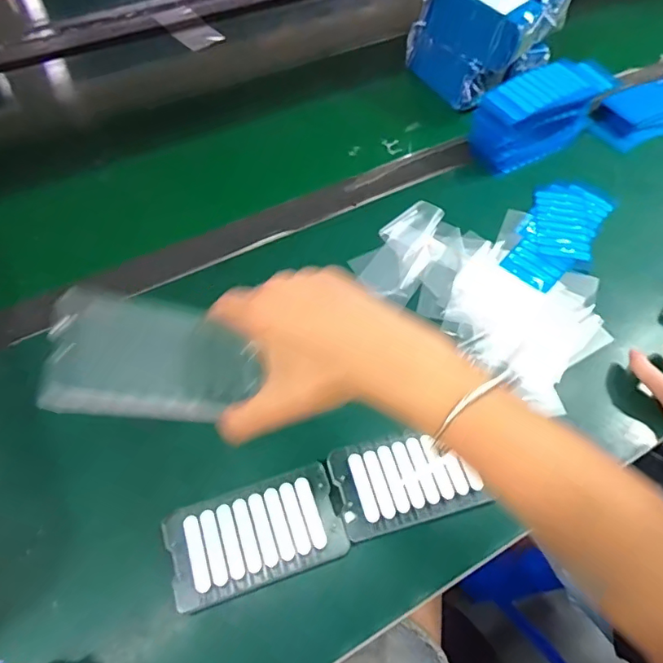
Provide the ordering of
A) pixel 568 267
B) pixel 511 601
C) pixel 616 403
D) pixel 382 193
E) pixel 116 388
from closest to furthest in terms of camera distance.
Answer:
pixel 116 388
pixel 616 403
pixel 568 267
pixel 382 193
pixel 511 601

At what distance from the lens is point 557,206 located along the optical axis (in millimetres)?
554

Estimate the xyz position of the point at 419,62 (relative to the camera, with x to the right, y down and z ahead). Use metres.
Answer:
(0.116, -0.355, 0.669)

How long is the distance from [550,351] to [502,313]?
54mm

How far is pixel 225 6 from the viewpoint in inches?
30.80

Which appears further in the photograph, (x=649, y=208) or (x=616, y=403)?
(x=649, y=208)

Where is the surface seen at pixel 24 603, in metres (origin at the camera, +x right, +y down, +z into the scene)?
(-0.207, 0.183, 0.342)

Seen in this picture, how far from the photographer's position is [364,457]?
0.394 metres

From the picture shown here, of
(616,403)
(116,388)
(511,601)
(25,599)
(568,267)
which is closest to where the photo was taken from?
(116,388)

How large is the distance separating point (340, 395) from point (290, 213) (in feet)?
0.971

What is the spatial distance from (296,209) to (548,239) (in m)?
0.264

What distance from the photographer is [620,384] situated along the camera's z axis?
17.63 inches

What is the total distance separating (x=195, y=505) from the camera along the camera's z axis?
37.3cm

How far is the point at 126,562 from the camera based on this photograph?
35.5cm

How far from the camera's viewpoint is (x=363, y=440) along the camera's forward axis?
1.324ft

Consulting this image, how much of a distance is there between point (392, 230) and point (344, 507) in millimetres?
286

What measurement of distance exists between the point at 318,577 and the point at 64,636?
16.9cm

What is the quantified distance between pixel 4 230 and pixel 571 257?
594 mm

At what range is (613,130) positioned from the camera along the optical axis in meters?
0.614

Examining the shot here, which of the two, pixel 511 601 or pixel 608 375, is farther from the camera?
pixel 511 601

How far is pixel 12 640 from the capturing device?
32.8 centimetres

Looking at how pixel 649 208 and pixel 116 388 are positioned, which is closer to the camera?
pixel 116 388

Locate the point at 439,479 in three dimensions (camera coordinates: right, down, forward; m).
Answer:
(0.083, 0.113, 0.388)
